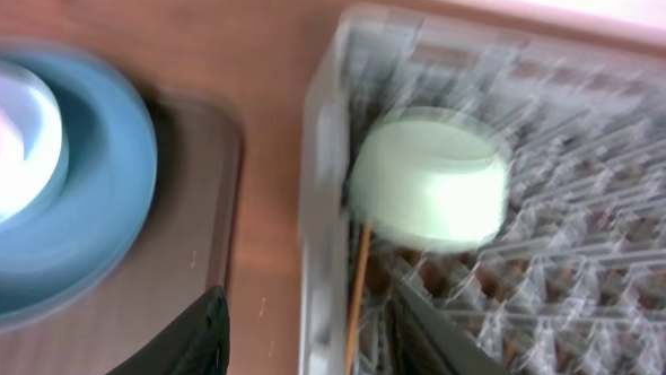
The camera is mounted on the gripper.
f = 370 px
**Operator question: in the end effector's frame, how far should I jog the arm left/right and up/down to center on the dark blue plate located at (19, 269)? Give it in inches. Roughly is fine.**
It's 8 in to the left and 4 in down.

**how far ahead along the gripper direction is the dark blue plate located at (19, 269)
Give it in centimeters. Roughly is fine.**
15 cm along the approach axis.

